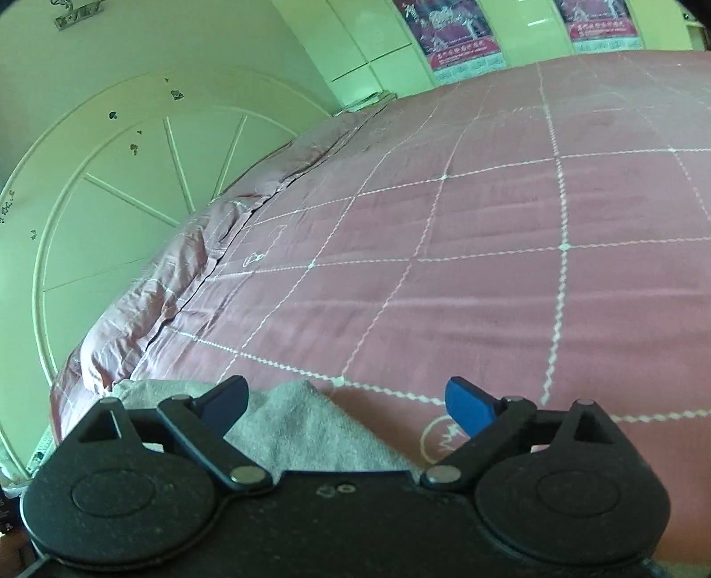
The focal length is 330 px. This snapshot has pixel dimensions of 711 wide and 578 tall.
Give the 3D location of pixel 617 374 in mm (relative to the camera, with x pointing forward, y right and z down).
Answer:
(143, 154, 41)

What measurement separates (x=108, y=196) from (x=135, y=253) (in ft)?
0.699

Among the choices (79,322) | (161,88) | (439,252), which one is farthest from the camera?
(161,88)

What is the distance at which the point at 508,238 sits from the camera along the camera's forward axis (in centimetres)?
27.5

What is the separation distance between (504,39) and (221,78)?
1302 mm

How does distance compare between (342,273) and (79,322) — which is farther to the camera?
(79,322)

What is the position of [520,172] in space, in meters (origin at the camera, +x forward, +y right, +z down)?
(0.329, 0.198, -0.151)

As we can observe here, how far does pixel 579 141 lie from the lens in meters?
0.309

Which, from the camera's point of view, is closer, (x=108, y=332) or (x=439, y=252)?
(x=439, y=252)

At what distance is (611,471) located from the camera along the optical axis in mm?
47

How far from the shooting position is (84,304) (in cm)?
76.9

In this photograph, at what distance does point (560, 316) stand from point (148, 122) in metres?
1.274

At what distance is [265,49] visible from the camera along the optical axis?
4.219 ft

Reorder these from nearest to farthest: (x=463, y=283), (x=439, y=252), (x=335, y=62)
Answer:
1. (x=463, y=283)
2. (x=439, y=252)
3. (x=335, y=62)

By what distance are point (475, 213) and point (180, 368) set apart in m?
0.424

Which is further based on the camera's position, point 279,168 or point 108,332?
point 279,168

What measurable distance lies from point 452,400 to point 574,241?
199mm

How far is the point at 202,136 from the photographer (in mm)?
1066

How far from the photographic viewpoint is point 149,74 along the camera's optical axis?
0.857 metres

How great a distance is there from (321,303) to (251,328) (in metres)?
0.099

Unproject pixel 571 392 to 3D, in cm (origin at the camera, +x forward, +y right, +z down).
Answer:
(15.5, 12.6, 5.1)

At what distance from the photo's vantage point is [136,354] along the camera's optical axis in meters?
0.539

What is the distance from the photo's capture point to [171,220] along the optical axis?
0.999 m
